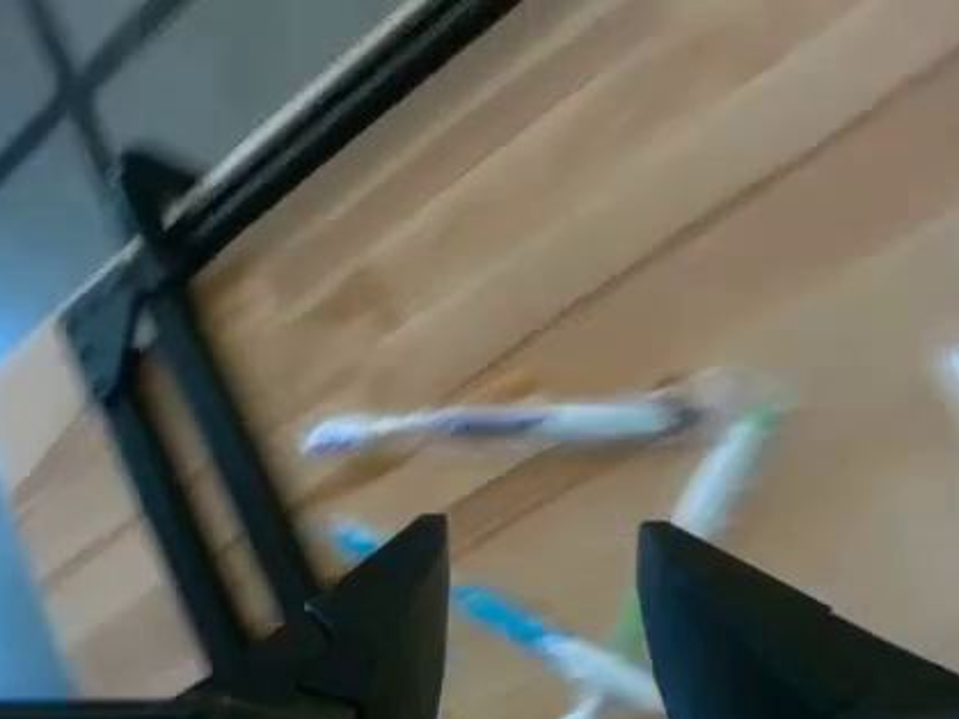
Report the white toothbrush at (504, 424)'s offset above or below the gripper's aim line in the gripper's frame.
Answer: It's 6 cm down in the gripper's frame.
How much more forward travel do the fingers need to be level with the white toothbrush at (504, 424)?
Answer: 22 cm or so.
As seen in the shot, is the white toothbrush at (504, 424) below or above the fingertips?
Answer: In the shot, the white toothbrush at (504, 424) is above the fingertips.
